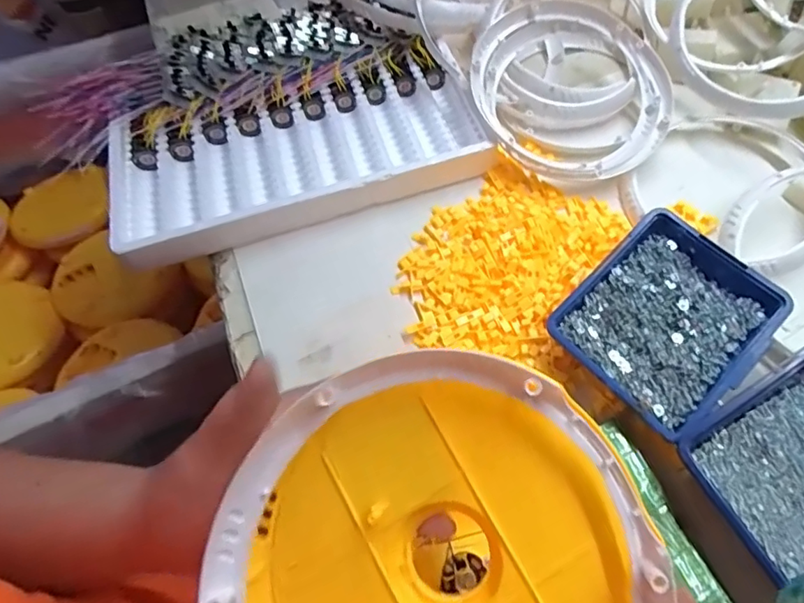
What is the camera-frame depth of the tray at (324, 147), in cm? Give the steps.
Edge pixels: (109, 201), (476, 114)
True size parallel to the image plane: about 35.8 cm
Size in the image = sqrt((476 - 109)^2 + (201 - 114)^2) = 377 px
Focal length: about 540 px
Depth = focal length * true size / size in the image = 540 * 35.8 / 377 = 51.3 cm
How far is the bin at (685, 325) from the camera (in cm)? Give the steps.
Edge pixels: (734, 257), (611, 392)
True size parallel to the image plane: about 13.8 cm
Size in the image = sqrt((734 - 611)^2 + (392 - 257)^2) = 183 px
Depth = focal length * true size / size in the image = 540 * 13.8 / 183 = 40.7 cm
